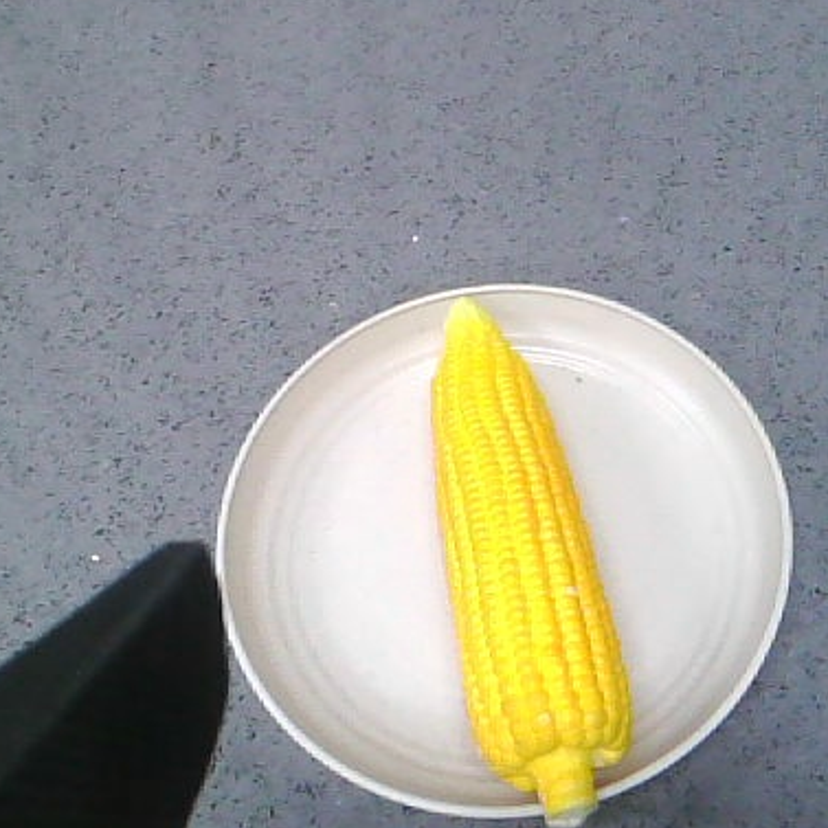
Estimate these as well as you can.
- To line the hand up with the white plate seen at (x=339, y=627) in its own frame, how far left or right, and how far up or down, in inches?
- 2.9 inches to the left, 6.3 inches down
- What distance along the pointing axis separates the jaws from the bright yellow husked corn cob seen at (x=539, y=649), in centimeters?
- 16.6 centimeters
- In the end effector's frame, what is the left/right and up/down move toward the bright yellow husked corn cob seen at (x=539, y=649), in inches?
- 0.2 inches to the left, 5.3 inches down
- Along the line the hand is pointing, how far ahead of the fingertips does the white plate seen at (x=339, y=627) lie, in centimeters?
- 21.3 centimeters
